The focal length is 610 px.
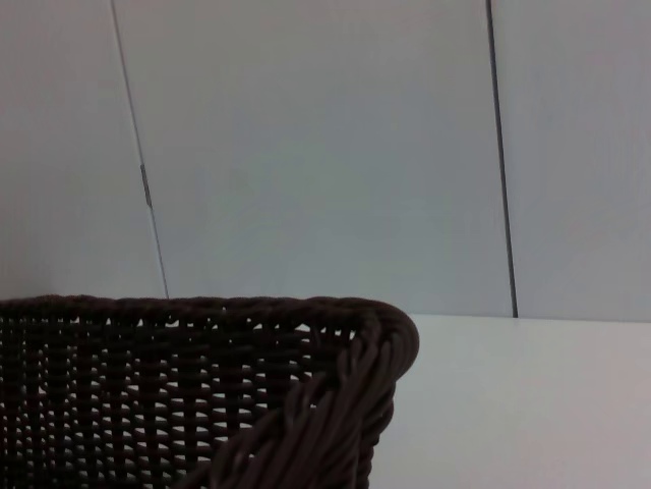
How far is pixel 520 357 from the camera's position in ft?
1.701

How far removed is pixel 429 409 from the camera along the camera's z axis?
0.467m

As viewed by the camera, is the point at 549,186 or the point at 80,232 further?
the point at 80,232

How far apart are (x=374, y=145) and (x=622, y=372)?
0.282 metres

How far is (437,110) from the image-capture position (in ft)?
1.779

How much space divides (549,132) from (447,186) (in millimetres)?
99

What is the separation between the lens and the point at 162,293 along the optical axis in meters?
0.741

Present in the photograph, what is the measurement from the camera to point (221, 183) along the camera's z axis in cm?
65.9

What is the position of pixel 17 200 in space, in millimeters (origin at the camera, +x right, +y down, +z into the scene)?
(-385, -56, 762)

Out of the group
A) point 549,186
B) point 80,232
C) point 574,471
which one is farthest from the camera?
point 80,232

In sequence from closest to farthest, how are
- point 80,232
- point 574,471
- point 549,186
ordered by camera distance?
point 574,471, point 549,186, point 80,232

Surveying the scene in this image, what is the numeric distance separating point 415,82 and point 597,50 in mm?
146

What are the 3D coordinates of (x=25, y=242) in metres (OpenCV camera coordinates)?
(-0.386, -0.004, 0.783)

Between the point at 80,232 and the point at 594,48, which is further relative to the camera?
the point at 80,232

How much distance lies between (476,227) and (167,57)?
355 millimetres

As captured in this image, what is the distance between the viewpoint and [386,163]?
57.8 cm

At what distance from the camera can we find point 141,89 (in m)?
0.659

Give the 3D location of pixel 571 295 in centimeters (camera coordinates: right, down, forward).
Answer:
(21.1, 4.4, 55.0)

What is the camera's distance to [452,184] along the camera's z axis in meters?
0.560

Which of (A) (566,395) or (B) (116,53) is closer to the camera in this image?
(A) (566,395)

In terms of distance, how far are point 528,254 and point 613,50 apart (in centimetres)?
17.9

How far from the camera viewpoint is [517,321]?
1.902 ft

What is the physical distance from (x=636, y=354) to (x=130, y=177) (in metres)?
0.538
